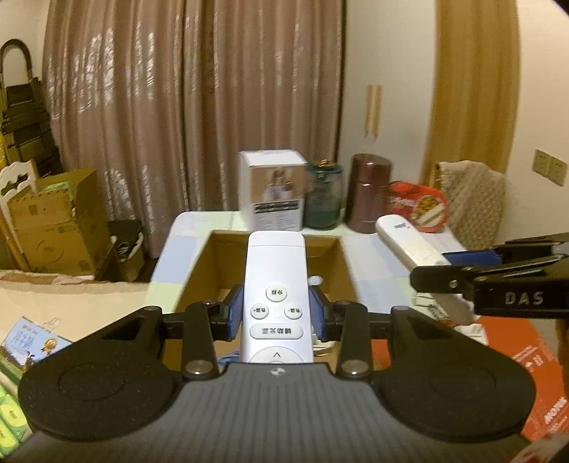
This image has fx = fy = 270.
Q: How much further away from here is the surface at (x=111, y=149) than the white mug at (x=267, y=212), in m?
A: no white mug visible
Q: What's the depth of the surface at (x=359, y=254) in this frame, in m?
A: 0.606
Q: the surface at (x=369, y=145) or the surface at (x=74, y=154) nearer to camera
A: surface at (x=369, y=145)
